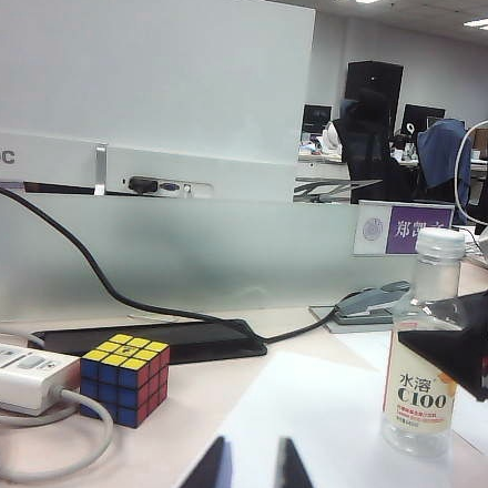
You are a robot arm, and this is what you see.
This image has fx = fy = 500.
The left/right displacement of the bottle seen at (418, 404) relative to the tool tip is 10.7cm right.
Straight-line range from the fingertips to the white power strip seen at (13, 378): 42.2cm.
The gripper's remaining advance to be level with the bottle seen at (418, 404) is 25.3cm.
